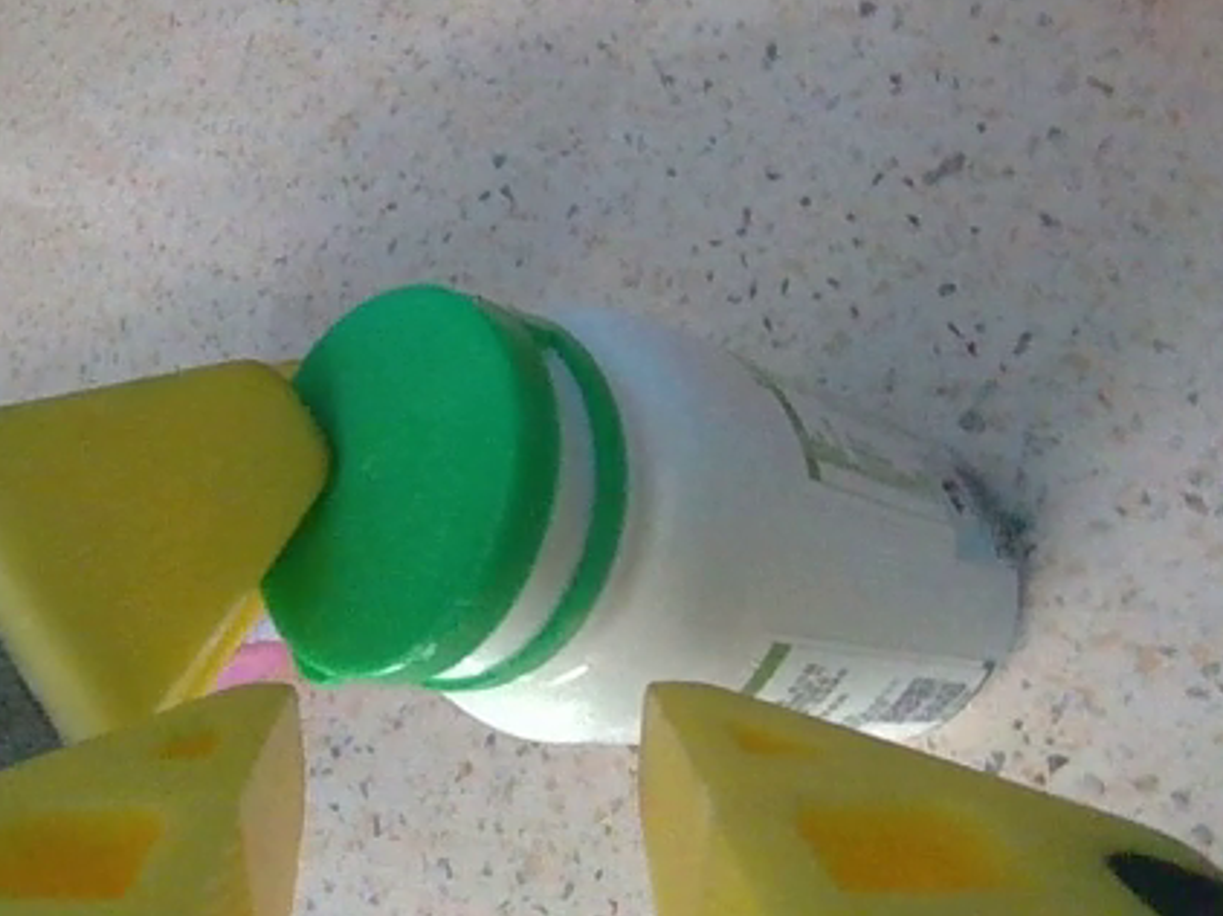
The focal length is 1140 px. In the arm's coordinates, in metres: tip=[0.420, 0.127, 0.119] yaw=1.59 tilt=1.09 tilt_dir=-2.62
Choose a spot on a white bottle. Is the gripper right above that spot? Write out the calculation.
White bottle: pixel (769, 485)
Going straight down, the gripper lands at: (974, 777)
Gap right in the picture ≈ 0.011 m (measured parallel to the ground, though from here the point appears left of the landing spot)
Gap up in the picture ≈ 0.027 m
Picture right, in the arm's axes = (cos(yaw), sin(yaw)) = (cos(1.59), sin(1.59)) = (-0.019, 1.000)
Picture up, in the arm's axes = (-sin(yaw), cos(yaw)) = (-1.000, -0.019)
Move = gap right · picture right + gap up · picture up = 0.011 · (-0.019, 1.000) + 0.027 · (-1.000, -0.019) = (-0.027, 0.010) m
New position = tip + move = (0.420, 0.127) + (-0.027, 0.010) = (0.393, 0.137) m
Length of the move = √((-0.027)² + 0.010²) = 0.029 m
Lined up (within 0.02 m)? 0.029 ≥ 0.02, so no
